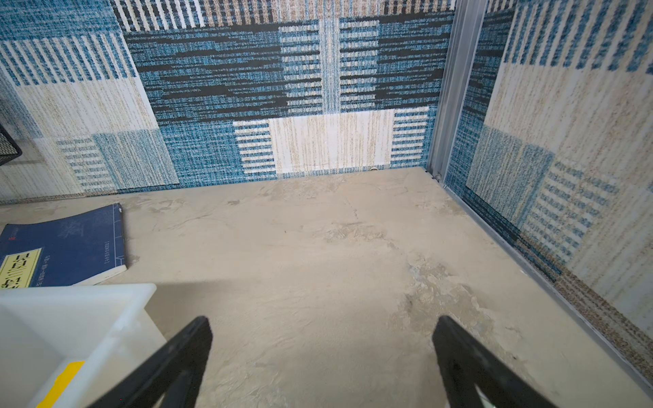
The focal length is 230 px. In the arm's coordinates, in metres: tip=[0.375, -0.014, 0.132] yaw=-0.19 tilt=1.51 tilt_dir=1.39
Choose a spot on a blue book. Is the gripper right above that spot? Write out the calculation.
Blue book: at (69, 251)
Going straight down, the gripper lands: below the picture
Gap right in the picture ~ -0.343 m
Gap up in the picture ~ 0.179 m
Picture right, in the arm's axes = (cos(yaw), sin(yaw)) = (cos(-0.19), sin(-0.19)) = (0.982, -0.189)
Picture up, in the arm's axes = (-sin(yaw), cos(yaw)) = (0.189, 0.982)
Move = gap right * picture right + gap up * picture up = -0.343 * (0.982, -0.189) + 0.179 * (0.189, 0.982) = (-0.303, 0.241) m
New position = tip + move = (0.375, -0.014) + (-0.303, 0.241) = (0.072, 0.227) m
Distance to move = sqrt((-0.303)**2 + 0.241**2) = 0.387 m
Lined up (within 0.02 m)? 0.387 >= 0.02, so no
